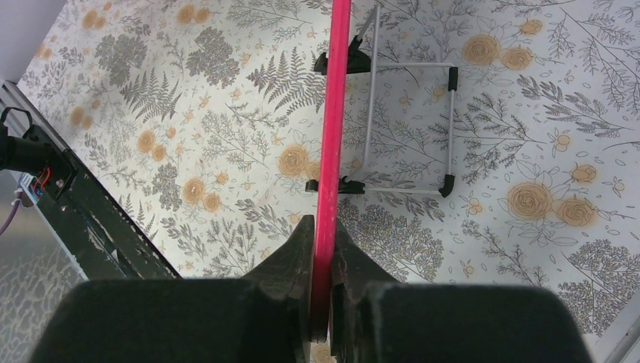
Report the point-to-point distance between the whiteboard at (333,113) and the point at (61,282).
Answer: About 68.4 centimeters.
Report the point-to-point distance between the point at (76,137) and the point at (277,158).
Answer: About 45.7 centimeters.
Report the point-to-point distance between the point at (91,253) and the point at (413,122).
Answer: About 55.9 centimeters.
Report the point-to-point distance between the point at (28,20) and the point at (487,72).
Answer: About 96.1 centimeters.
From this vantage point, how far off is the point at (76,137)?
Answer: About 63.1 centimeters from the camera.
